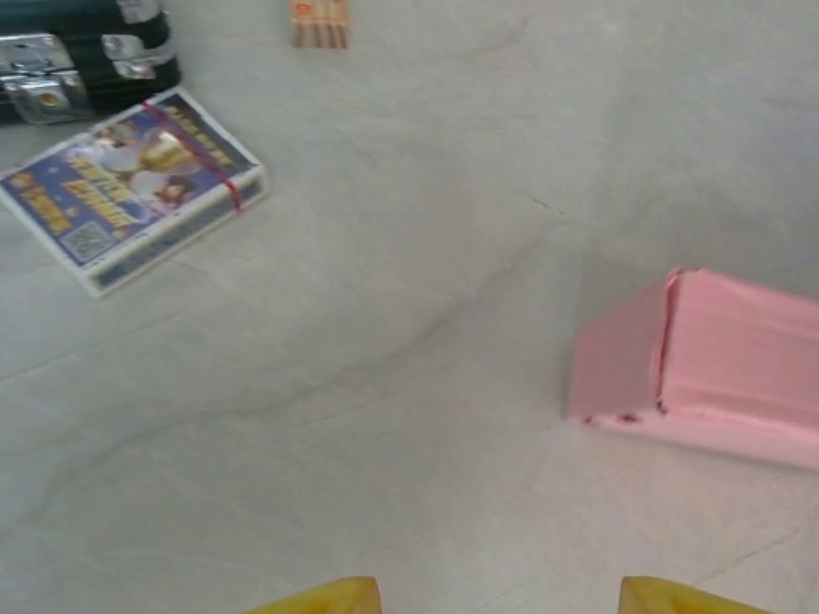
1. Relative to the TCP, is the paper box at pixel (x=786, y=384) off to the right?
Yes
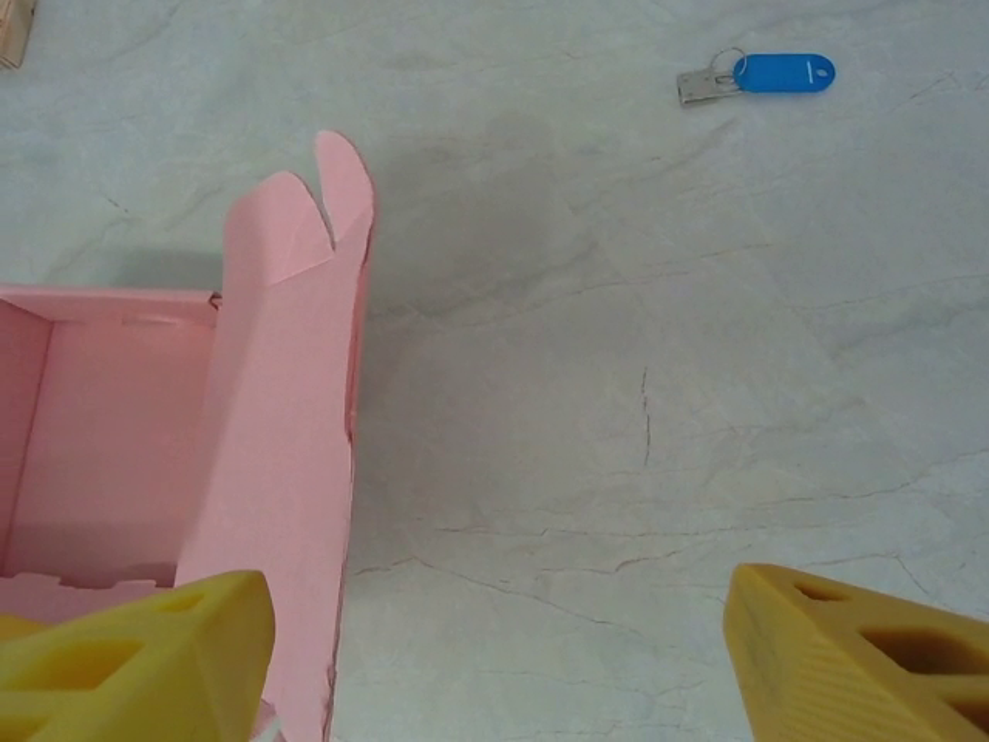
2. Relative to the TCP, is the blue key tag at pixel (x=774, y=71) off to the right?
Yes
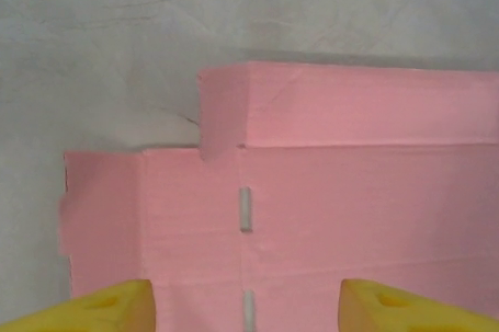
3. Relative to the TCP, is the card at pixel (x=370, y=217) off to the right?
Yes
